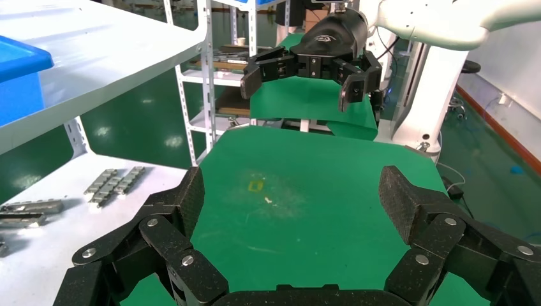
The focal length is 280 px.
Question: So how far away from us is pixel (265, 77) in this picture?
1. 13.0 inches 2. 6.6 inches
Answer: 1

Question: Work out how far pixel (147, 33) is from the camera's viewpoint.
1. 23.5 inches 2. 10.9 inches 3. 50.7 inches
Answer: 1

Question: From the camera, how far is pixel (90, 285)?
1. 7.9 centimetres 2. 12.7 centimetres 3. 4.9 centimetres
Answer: 1

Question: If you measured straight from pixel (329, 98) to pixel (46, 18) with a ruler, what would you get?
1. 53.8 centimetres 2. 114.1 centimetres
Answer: 2

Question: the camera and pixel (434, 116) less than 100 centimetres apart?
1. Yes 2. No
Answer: 2

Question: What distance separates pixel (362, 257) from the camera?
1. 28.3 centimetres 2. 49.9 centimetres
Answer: 2

